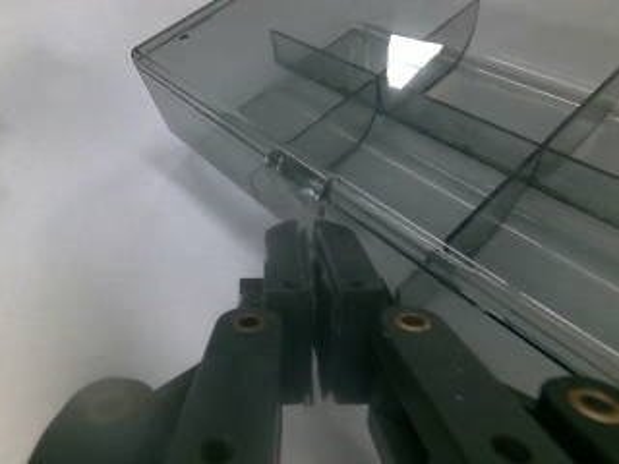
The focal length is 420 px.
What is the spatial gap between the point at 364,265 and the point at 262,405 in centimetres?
3.5

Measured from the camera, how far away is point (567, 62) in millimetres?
167

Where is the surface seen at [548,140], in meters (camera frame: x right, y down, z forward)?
(0.067, -0.026, 0.124)

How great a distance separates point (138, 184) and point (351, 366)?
5.33 inches

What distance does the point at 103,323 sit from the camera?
0.137m

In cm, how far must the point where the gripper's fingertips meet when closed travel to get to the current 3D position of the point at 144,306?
6.4

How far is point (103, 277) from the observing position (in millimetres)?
149

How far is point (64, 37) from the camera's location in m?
0.265

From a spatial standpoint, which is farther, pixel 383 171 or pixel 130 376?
pixel 383 171

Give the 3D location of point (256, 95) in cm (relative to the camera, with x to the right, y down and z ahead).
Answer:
(-2.5, -6.2, 19.0)

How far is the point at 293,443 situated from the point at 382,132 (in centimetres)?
11.3

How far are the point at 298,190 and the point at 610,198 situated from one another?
94mm

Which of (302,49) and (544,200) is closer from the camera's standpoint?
(544,200)

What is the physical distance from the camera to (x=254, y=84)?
0.186 m

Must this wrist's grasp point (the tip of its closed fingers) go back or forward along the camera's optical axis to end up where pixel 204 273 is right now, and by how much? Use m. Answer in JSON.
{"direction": "forward", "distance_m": 0.031}

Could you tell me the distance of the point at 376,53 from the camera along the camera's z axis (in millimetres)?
198

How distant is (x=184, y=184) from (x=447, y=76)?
118 mm

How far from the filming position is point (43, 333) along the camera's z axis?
0.139m

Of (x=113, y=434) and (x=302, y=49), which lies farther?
(x=302, y=49)

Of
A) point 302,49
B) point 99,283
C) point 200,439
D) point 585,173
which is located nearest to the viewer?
point 200,439

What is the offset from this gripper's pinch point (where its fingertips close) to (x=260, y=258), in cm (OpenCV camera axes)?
(-1.5, 0.3, 3.0)

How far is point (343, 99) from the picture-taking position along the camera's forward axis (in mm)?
160

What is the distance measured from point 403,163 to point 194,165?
0.085 meters

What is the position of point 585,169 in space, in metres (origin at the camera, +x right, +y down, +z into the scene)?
(0.076, -0.018, 0.124)

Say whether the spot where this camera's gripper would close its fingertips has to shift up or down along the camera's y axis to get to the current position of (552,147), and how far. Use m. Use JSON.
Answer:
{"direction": "up", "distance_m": 0.030}

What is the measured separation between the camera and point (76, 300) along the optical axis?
144 mm

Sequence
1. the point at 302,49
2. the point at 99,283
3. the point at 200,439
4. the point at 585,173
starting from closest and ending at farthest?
the point at 200,439 < the point at 585,173 < the point at 99,283 < the point at 302,49
